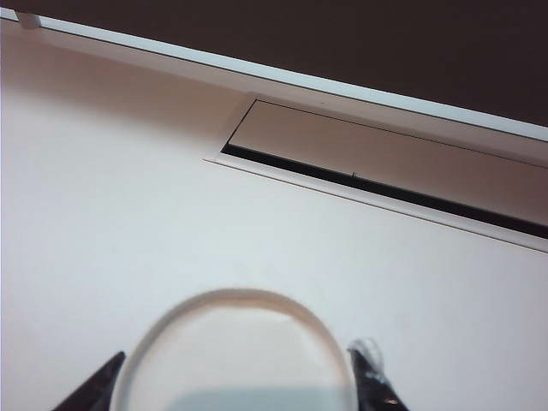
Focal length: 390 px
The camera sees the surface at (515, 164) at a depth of 37.3 centimetres.
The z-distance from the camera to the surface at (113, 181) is 32.8 centimetres.
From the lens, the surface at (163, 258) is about 28.2 centimetres away.
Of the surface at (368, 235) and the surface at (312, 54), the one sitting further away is the surface at (312, 54).
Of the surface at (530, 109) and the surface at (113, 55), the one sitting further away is the surface at (113, 55).
